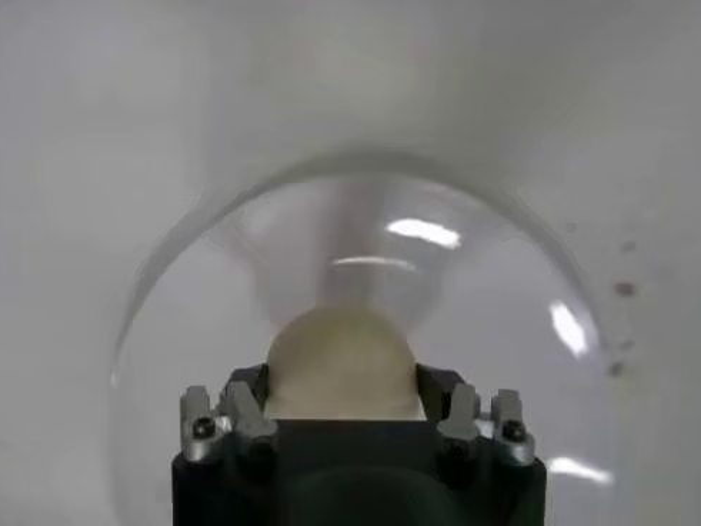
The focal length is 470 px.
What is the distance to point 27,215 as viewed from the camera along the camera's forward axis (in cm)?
28.1

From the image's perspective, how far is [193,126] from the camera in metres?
0.29

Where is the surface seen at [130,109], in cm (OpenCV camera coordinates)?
(-14.1, -9.8, 29.0)

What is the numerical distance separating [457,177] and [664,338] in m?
0.19

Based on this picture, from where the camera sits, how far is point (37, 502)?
0.918 feet

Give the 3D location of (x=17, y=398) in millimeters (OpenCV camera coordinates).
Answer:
(-210, 85, 279)

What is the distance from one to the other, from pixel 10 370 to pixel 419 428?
0.870 feet

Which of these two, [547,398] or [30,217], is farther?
[547,398]

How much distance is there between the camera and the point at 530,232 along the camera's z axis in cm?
32.8

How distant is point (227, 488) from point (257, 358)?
170 mm

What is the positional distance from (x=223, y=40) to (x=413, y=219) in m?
0.17

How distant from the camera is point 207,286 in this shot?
0.933 feet

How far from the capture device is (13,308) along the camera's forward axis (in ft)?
0.92

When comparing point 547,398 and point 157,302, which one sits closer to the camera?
point 157,302

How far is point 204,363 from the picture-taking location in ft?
0.95

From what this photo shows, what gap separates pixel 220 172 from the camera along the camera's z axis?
0.976 feet

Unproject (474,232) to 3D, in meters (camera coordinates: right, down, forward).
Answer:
(0.077, -0.019, 0.299)

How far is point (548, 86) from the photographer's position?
328 mm

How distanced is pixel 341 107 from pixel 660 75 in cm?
22.6

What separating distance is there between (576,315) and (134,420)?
291 mm

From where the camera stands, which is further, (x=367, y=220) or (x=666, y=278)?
(x=666, y=278)
